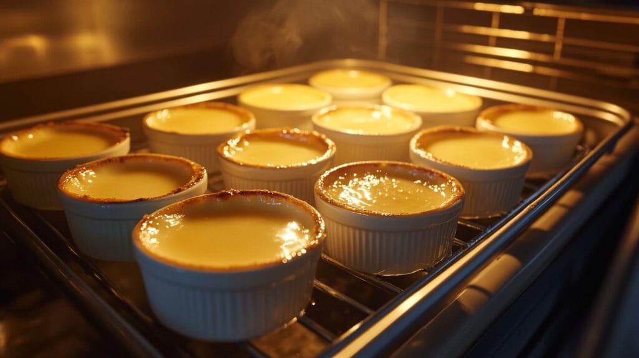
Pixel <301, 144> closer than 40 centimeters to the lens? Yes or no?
no
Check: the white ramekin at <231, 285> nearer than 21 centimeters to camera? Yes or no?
no
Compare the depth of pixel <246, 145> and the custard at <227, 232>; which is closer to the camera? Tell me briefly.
Looks like the custard at <227, 232>.
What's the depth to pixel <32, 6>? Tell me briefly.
58.2 centimeters or so.
